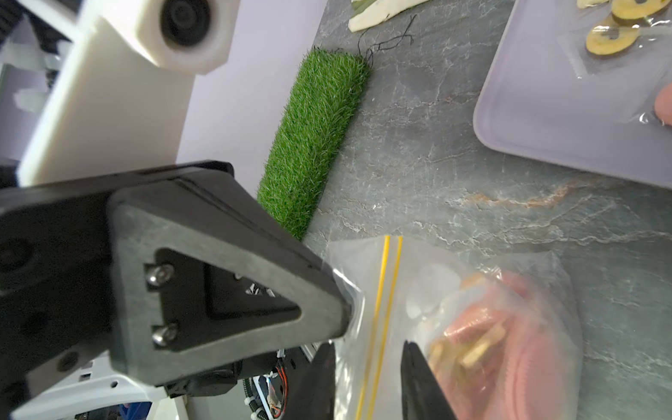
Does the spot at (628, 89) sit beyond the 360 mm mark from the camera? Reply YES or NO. NO
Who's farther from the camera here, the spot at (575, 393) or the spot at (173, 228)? spot at (575, 393)
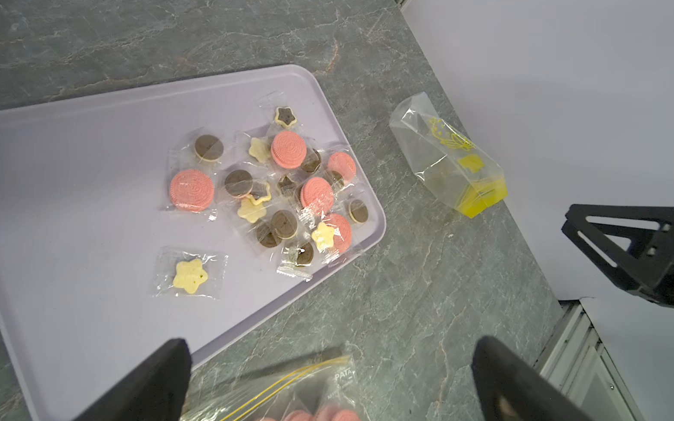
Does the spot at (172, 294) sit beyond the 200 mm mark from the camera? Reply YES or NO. YES
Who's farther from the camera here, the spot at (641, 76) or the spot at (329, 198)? spot at (641, 76)
